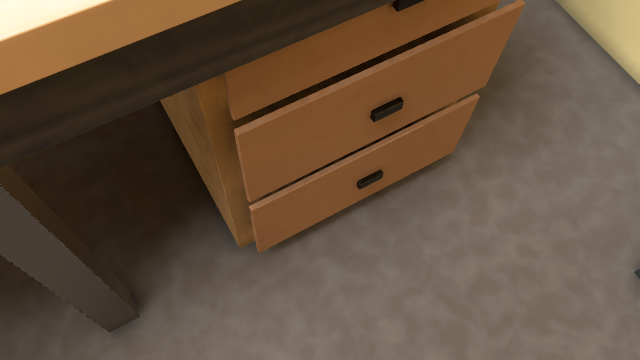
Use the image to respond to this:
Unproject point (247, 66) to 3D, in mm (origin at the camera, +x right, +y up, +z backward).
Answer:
(-73, 114, -569)

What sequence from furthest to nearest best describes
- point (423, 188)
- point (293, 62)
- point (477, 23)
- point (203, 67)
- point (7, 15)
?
point (423, 188)
point (477, 23)
point (293, 62)
point (203, 67)
point (7, 15)

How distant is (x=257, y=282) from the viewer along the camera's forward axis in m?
1.087

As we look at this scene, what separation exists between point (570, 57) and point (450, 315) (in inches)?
28.35

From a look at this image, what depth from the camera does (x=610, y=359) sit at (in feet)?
3.417

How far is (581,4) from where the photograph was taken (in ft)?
4.525

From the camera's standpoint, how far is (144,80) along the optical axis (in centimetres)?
47.1

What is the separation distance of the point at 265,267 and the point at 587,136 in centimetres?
77.0

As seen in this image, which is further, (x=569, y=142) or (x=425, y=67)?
(x=569, y=142)

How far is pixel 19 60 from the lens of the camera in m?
0.366

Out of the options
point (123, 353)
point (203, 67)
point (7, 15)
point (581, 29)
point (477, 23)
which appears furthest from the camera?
point (581, 29)

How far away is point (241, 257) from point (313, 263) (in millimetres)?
142

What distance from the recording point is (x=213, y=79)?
25.51 inches

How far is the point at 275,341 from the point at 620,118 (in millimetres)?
916

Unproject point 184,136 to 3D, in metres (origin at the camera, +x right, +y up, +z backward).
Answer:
(-0.264, 0.085, -1.101)

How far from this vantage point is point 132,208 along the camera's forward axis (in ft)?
3.767

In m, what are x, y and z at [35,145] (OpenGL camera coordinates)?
(-0.235, 0.028, -0.466)

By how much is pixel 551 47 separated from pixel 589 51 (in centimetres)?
9.2

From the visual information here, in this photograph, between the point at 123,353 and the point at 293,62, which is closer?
the point at 293,62

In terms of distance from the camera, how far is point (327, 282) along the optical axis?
3.579 ft

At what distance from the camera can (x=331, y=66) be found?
0.650 metres

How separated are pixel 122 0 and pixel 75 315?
836mm

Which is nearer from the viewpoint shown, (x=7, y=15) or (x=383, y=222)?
(x=7, y=15)
